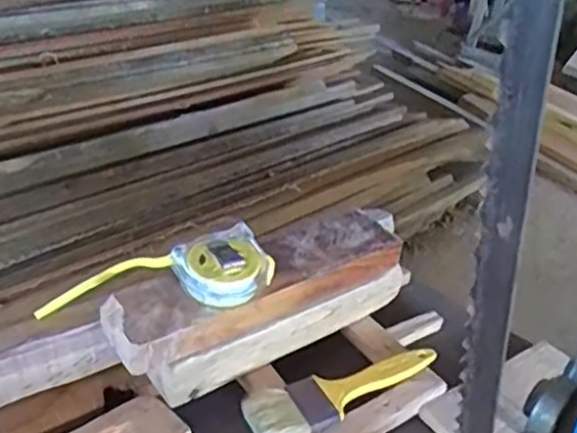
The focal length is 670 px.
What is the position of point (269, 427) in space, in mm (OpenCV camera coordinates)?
(-14, 157, 501)

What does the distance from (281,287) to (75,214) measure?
1061 mm

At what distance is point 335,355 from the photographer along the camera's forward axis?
0.601 m

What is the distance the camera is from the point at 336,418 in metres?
0.520

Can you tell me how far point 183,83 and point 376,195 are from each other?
0.687 metres

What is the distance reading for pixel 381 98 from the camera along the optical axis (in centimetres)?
197.0

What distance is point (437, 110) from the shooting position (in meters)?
2.198

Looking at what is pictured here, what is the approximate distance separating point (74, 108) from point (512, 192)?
1.373 metres

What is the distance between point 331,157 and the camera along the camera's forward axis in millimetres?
1885

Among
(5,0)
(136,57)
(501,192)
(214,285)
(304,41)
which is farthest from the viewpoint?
(304,41)

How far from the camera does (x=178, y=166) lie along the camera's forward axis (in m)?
1.617

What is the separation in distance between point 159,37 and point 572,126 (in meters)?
1.684

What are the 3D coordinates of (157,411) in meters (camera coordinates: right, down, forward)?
(-0.099, 0.148, 0.512)

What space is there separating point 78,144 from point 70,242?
211mm

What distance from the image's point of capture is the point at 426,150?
2062mm

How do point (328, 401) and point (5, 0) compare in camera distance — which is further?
point (5, 0)

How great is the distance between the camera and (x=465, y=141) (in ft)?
7.039

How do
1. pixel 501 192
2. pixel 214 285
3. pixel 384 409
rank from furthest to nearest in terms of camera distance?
pixel 384 409, pixel 214 285, pixel 501 192

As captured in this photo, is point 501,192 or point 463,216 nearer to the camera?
point 501,192

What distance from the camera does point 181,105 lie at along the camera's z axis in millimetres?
1598

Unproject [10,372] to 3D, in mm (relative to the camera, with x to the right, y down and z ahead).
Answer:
(-207, 116, 506)

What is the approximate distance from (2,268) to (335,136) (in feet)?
3.089

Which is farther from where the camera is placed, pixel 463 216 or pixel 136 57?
pixel 463 216
